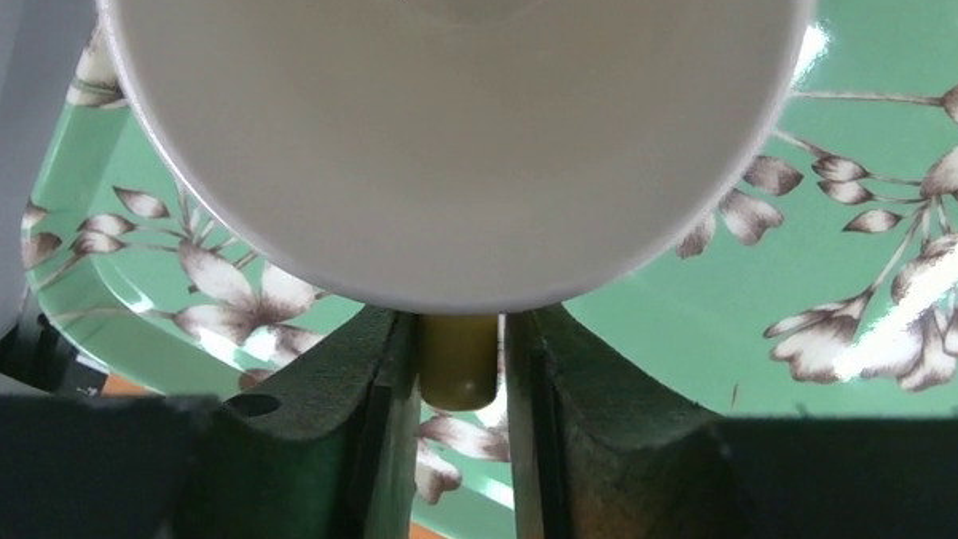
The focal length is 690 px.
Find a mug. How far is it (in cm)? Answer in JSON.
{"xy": [456, 2], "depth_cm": 12.9}
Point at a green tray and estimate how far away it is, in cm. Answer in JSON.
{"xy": [903, 278], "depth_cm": 20.6}
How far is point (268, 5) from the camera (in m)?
0.101
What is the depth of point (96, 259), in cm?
22.6
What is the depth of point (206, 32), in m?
0.090
